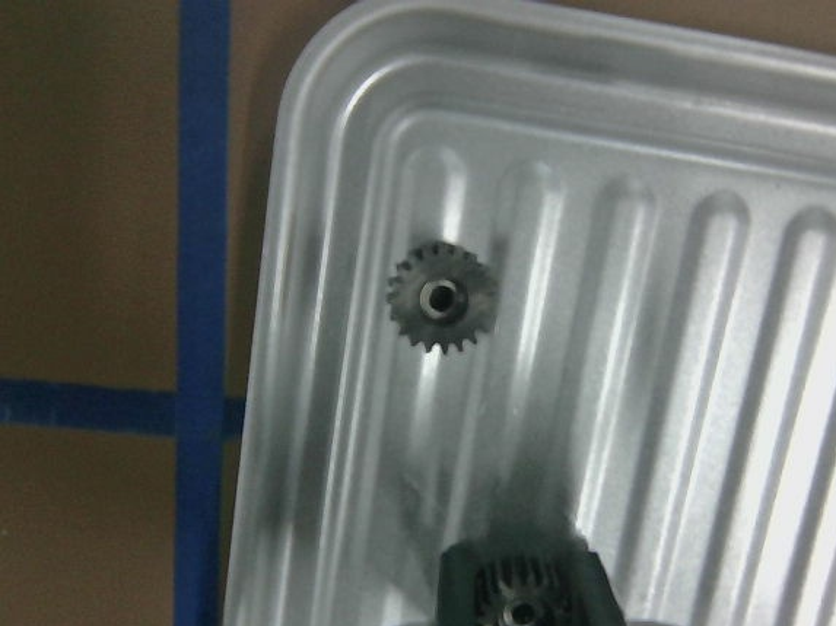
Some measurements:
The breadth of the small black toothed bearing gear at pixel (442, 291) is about 2.2 cm.
